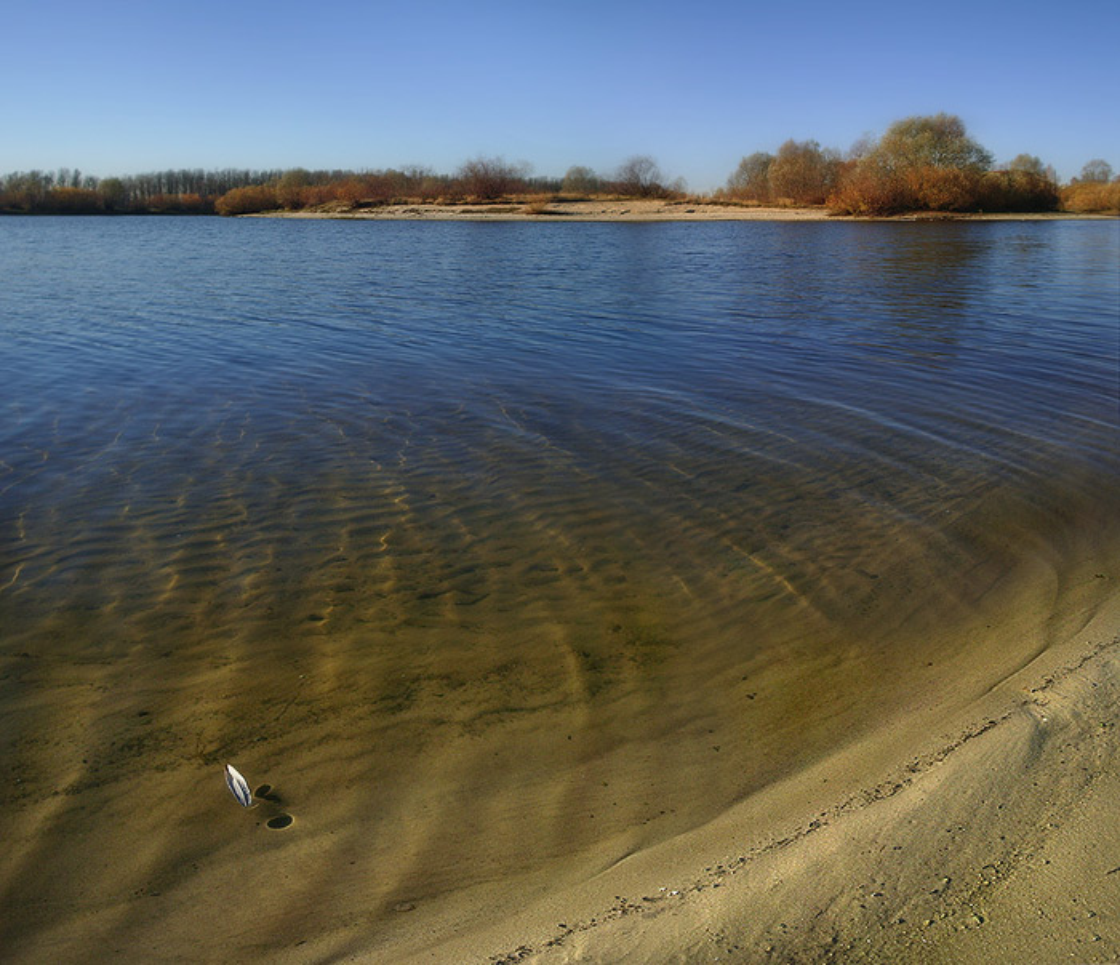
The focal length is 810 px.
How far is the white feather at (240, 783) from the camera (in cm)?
313.1
